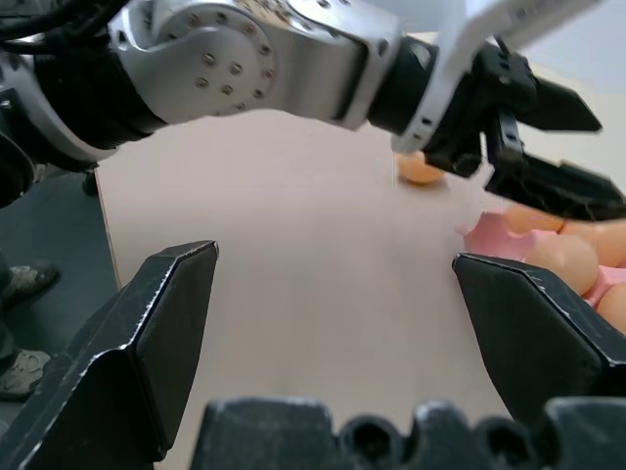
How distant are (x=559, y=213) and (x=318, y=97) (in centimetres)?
13.2

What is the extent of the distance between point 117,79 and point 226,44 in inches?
2.43

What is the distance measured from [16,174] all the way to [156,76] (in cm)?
10.1

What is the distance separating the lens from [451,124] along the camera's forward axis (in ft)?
0.629

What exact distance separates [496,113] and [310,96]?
8.9cm

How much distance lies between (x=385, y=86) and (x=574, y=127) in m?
0.113

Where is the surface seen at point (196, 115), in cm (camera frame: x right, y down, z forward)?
(-5.9, -6.3, 20.3)

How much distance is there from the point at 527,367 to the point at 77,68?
21.7 cm

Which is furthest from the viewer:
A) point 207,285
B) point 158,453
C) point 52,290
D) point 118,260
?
point 52,290

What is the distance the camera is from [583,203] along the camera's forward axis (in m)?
0.180

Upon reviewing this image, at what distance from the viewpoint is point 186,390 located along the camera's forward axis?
7.7 centimetres

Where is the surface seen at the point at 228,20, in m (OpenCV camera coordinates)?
(-0.033, -0.090, 0.161)

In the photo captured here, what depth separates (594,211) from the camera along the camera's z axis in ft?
0.601

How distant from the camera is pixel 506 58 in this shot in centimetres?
17.9

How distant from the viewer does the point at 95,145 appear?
21.9 cm

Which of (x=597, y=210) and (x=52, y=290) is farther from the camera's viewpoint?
(x=52, y=290)

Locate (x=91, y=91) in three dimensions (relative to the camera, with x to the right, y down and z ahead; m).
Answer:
(-0.108, -0.071, 0.192)

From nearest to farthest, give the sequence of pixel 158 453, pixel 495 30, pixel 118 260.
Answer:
pixel 158 453 < pixel 495 30 < pixel 118 260

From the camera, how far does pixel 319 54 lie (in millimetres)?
172

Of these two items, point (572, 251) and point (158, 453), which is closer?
point (158, 453)

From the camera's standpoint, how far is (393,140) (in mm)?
212

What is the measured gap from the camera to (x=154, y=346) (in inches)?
2.42

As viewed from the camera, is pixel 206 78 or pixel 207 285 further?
pixel 206 78
